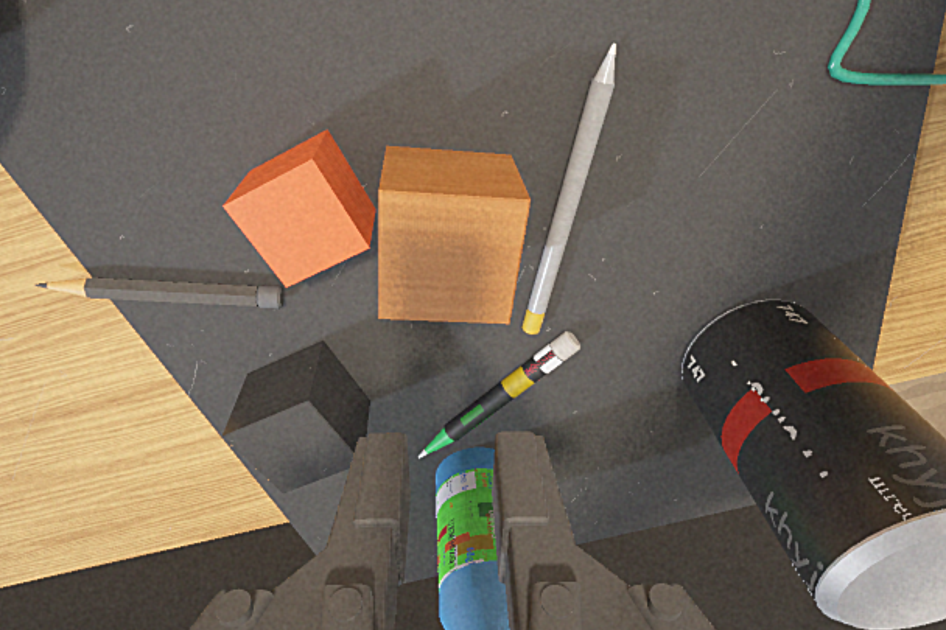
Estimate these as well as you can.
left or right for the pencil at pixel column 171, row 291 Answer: Left
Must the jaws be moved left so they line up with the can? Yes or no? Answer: No
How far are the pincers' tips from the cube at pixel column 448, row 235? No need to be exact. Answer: 9 cm
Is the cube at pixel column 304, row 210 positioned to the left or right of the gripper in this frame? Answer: Left
